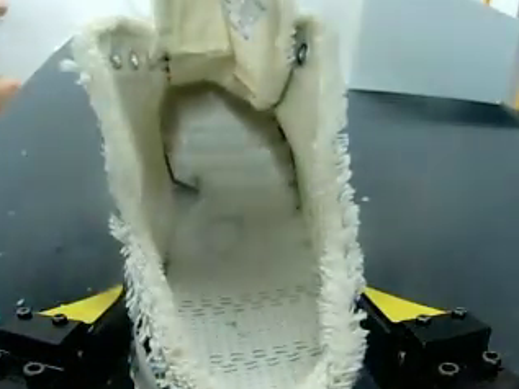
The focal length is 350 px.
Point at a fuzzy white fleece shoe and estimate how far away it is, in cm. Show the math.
Location: (261, 306)
Edges: (118, 211), (347, 170)
Apparent span = √((347 - 118)² + (211 - 170)²) = 233 px
Physical span ≈ 7.0 cm
Depth = focal length × physical span / apparent span = 350 × 7.0 / 233 = 10.5 cm
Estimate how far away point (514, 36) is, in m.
0.36
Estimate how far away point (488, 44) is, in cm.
36.6
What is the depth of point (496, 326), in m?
0.12
